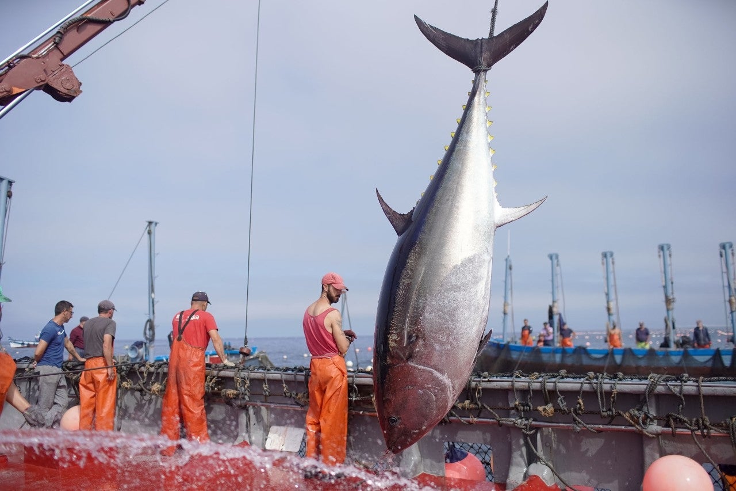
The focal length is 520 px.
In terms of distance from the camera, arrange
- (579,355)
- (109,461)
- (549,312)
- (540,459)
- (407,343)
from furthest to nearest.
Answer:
1. (549,312)
2. (579,355)
3. (109,461)
4. (540,459)
5. (407,343)

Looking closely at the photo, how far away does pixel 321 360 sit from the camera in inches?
176

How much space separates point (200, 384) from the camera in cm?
529

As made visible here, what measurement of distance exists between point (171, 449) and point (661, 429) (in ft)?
14.0

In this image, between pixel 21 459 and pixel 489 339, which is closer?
pixel 489 339

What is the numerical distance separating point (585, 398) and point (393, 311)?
6.28 feet

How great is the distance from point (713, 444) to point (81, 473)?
16.2ft

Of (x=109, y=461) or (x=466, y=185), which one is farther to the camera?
(x=109, y=461)

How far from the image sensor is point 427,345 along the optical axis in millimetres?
2826

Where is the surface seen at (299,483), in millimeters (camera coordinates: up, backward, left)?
(-1889, -4164, 541)

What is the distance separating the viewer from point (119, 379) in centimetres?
638

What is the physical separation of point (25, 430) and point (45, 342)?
1.03m

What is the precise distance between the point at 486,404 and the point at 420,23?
9.94 ft

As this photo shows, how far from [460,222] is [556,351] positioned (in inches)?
630

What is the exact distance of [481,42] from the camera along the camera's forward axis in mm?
3730

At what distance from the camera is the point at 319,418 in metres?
4.45

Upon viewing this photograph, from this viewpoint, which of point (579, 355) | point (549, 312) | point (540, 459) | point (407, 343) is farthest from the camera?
point (549, 312)

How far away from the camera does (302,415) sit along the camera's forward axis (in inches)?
209

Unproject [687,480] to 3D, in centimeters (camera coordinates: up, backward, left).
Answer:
(-146, -327, -199)

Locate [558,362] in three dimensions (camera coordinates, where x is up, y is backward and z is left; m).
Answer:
(-3.90, -17.44, -6.33)

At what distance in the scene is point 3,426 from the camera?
6527mm

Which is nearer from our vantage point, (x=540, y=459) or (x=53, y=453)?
(x=540, y=459)

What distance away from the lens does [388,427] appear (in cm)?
298
